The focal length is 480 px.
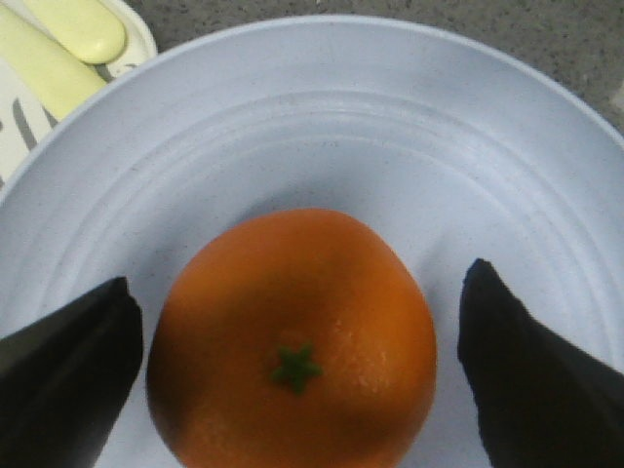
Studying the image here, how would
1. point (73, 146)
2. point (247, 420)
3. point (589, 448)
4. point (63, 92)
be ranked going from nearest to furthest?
point (589, 448) < point (247, 420) < point (73, 146) < point (63, 92)

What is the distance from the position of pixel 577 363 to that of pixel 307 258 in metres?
0.055

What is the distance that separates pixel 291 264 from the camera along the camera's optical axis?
0.349ft

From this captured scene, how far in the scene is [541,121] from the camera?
0.514 ft

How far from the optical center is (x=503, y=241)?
0.164 m

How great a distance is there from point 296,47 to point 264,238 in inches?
3.04

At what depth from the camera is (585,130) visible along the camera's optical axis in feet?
0.497

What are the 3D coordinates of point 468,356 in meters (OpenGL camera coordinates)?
(0.033, -0.031, -0.103)

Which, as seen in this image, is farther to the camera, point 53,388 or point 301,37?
point 301,37

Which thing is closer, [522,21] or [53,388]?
[53,388]

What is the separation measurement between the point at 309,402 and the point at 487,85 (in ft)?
0.384

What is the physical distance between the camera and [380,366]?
3.96 inches

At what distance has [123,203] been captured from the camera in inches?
6.31

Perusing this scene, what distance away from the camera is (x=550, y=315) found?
157 millimetres

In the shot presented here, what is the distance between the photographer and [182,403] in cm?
10.0

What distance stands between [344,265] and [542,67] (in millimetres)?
134

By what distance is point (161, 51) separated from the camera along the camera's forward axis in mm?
190

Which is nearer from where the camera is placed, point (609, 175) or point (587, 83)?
point (609, 175)

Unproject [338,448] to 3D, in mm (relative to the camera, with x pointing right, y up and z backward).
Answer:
(5, -48, -97)

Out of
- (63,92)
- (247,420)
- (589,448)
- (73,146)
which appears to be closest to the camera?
(589,448)

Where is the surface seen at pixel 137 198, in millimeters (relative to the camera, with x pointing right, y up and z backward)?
(-59, 5, -162)

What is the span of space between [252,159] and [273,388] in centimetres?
9.2

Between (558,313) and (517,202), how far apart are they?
1.51 inches
